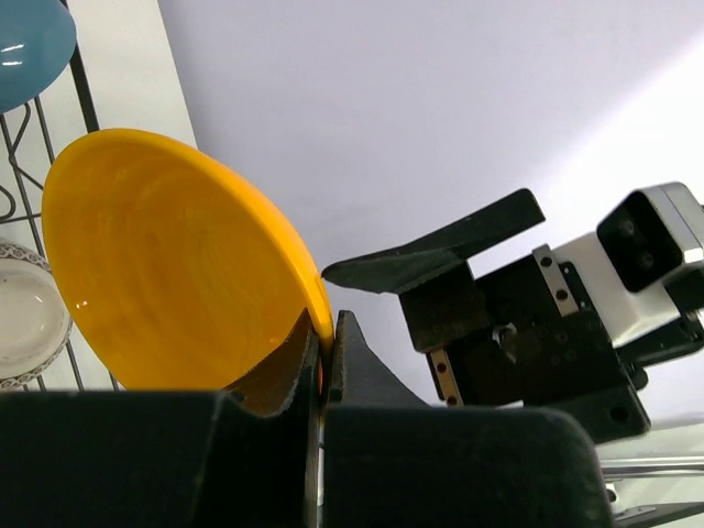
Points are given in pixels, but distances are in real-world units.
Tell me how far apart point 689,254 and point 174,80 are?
0.69 metres

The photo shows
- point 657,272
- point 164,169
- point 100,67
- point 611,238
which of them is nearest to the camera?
point 164,169

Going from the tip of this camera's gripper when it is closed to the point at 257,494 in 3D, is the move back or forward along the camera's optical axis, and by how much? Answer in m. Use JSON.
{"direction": "back", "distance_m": 0.098}

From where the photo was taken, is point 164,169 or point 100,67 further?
point 100,67

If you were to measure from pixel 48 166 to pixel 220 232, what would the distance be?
349mm

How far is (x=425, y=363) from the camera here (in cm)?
80.9

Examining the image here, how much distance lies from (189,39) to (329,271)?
2.092ft

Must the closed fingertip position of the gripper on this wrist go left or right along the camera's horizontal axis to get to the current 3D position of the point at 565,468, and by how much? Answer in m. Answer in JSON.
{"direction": "right", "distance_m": 0.021}

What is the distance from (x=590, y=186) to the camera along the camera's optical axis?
26.29 inches

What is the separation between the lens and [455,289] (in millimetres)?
251

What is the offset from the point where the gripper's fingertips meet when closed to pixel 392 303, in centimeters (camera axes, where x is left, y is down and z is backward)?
(-8.1, 4.7, -62.8)

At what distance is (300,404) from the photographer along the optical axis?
7.4 cm

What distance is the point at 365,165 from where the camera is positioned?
70.3cm

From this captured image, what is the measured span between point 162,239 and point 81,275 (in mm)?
36

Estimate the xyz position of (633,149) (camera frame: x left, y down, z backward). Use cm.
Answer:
(-42.5, -17.7, -64.1)

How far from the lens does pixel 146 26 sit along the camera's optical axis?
1.960ft

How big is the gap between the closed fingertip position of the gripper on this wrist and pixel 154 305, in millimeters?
84

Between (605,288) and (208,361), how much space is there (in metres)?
0.20

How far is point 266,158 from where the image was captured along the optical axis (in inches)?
28.35

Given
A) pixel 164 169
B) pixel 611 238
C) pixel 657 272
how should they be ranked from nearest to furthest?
1. pixel 164 169
2. pixel 657 272
3. pixel 611 238

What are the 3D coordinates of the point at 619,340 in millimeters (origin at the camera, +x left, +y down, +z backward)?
(-138, 38, -218)

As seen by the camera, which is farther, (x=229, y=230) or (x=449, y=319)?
(x=449, y=319)

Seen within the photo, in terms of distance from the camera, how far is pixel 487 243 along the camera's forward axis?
9.13 inches

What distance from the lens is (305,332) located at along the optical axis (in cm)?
11.6

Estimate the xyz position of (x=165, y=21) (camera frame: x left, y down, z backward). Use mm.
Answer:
(291, -386, -670)

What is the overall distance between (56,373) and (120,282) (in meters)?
0.28

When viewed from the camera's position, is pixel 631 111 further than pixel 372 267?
Yes
